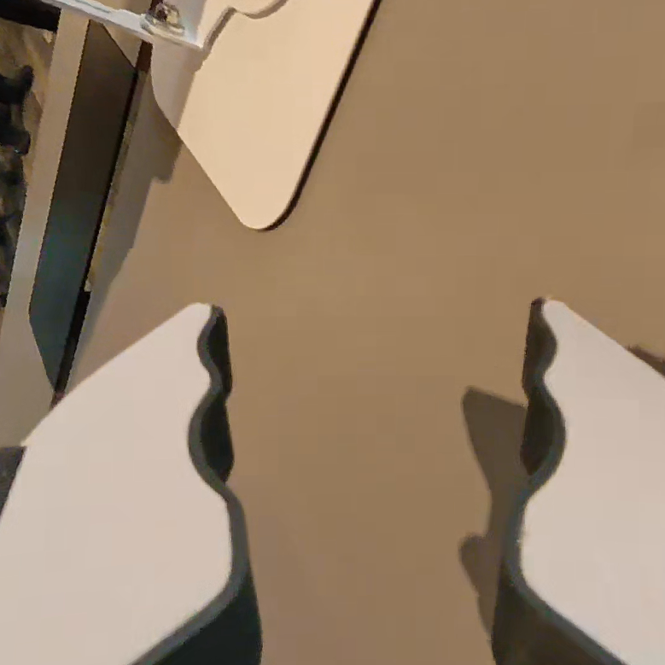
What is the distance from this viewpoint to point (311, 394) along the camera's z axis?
27.2 centimetres

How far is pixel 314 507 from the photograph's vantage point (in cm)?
26.9

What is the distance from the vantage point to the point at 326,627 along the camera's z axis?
0.262m

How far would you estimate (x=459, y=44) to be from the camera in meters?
0.212

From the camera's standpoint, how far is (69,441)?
0.092m

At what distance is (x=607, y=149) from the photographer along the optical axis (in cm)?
17.1

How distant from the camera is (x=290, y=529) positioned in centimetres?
28.2

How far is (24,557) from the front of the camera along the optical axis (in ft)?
0.248

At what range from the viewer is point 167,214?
1.252ft
